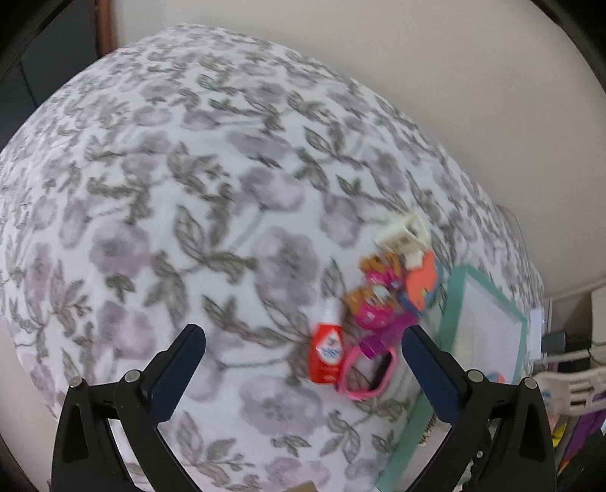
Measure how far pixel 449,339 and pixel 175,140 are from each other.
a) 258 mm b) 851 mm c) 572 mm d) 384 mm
d
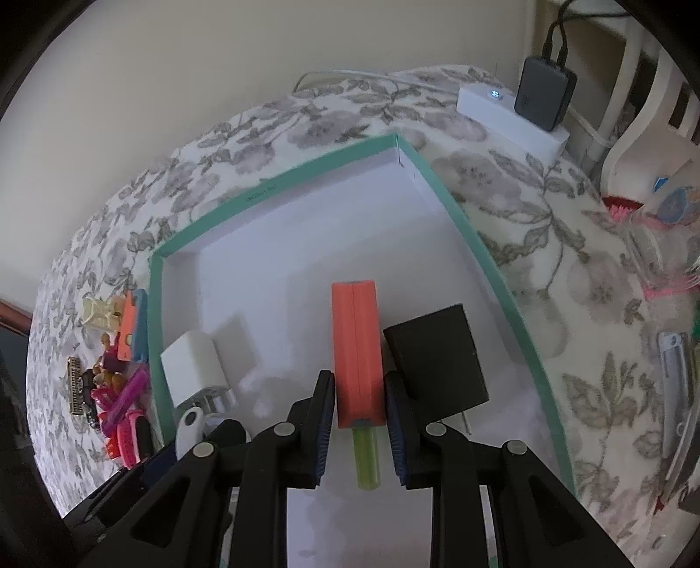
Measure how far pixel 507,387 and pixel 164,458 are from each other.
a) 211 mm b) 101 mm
a
